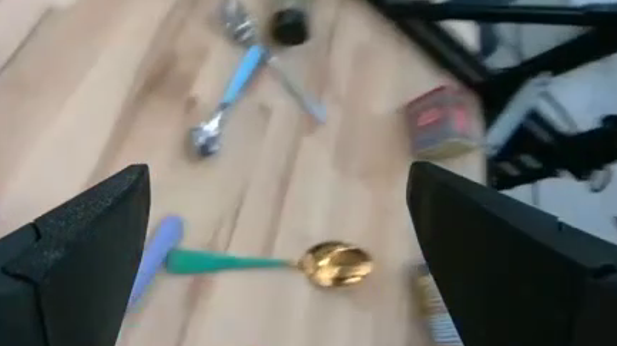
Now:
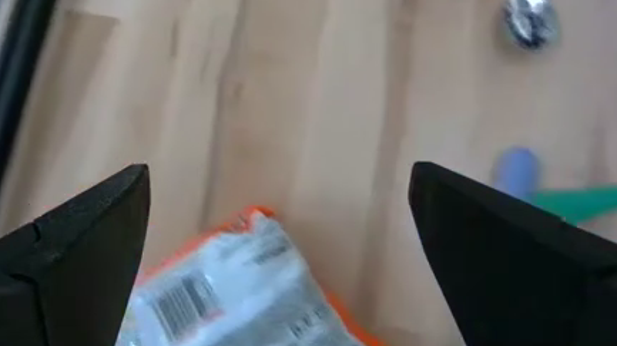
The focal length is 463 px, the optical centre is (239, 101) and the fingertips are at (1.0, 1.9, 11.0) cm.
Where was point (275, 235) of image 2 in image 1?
out of view
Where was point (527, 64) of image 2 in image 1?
[197, 165]
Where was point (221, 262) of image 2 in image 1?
out of view
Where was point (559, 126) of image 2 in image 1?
[202, 210]
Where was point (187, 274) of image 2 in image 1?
out of view
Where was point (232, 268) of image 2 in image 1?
out of view
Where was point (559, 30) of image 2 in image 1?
[220, 152]
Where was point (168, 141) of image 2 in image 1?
out of view
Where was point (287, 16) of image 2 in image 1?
[55, 67]
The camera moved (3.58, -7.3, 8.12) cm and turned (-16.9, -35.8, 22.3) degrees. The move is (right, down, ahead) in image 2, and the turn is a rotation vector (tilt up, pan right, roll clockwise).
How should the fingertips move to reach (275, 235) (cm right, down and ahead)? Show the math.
In image 1: out of view, so can't triangulate
Estimated depth: about 23.4 cm
Right of the camera = (x - centre x) * depth / focal length = (275 - 239) * 23.4 / 463 = 1.8 cm
Down from the camera = (y - centre y) * depth / focal length = (235 - 101) * 23.4 / 463 = 6.8 cm
From the fingertips = (right, down, depth) - fingertips = (1.8, 6.8, 23.4) - (1.0, 1.9, 11.0) = (0.8, 4.9, 12.4) cm
Between the fingers? no
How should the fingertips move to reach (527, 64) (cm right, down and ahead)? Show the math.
In image 1: (197, 165)
Lens distortion: small
Corrected for the turn = (197, 165) rotated by (16.9, 35.8, -22.3) degrees = (511, -26)
Shift in y = -26 - 64 = -90 px
Pixels from centre = -26 - 101 = -127 px
Depth = (focal length * move down - pixels from centre * move ahead) / shift = (463 * (-7.3) - (-127) * 8.12) / (-90) = (-3379.9 - (-1031.24)) / (-90) = -2348.66 / (-90) = 26.1 cm
Right of the camera: about 16.5 cm
Down from the camera: about -2.1 cm
From the fingertips = (right, down, depth) - fingertips = (16.5, -2.1, 26.1) - (1.0, 1.9, 11.0) = (15.5, -4.0, 15.1) cm
Between the fingers? no
